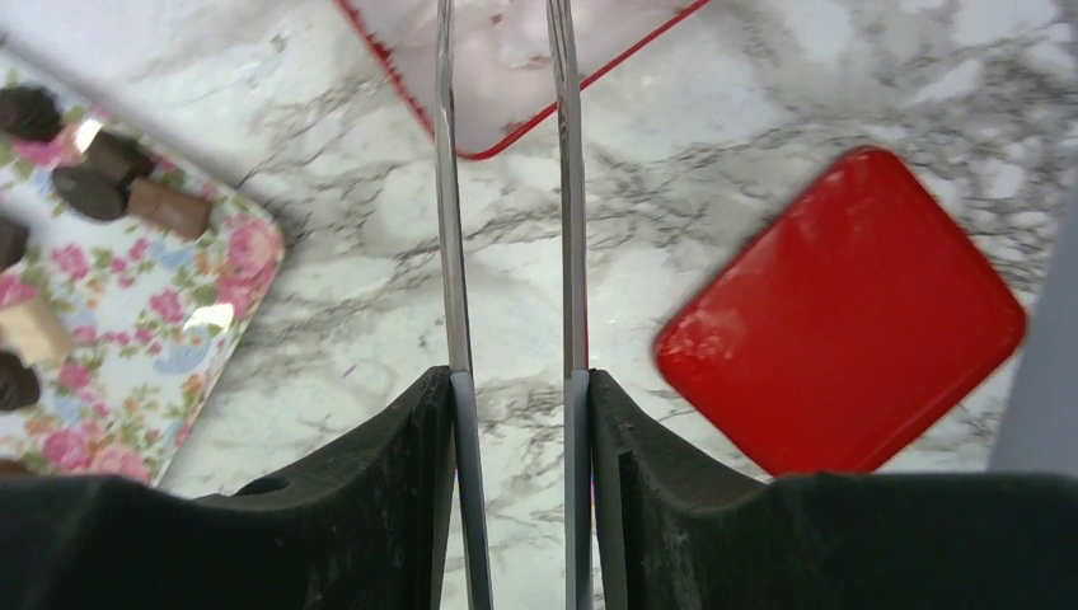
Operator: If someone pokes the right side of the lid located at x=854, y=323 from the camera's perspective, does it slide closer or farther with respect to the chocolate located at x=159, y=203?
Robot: closer
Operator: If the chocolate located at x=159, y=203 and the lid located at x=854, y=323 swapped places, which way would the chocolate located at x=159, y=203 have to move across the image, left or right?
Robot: right
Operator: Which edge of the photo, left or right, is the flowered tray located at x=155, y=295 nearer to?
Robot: left
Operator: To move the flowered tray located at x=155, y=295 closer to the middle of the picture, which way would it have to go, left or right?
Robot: right
